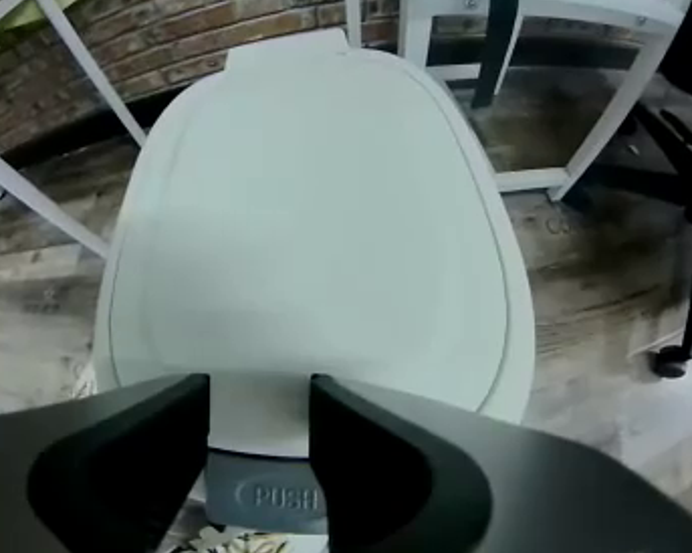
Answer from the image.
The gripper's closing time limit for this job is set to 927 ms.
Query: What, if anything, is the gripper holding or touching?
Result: The gripper does not appear to be holding anything, as its jaws are open.
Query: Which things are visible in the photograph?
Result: Pale lid, grey push tab, gripper jaws, white frames, brick-patterned wall, wood-look floor, black caster
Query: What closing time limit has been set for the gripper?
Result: 927 ms
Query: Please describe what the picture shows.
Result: The picture shows an indoor scene viewed from above, with a pale rounded lid in front of an open gripper, white furniture frames and a brick-patterned wall.
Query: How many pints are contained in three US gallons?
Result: 24 US pints
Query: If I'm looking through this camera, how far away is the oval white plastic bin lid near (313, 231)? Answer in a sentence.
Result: The distance between the lens and the oval white plastic bin lid near (313, 231) is 131 mm.
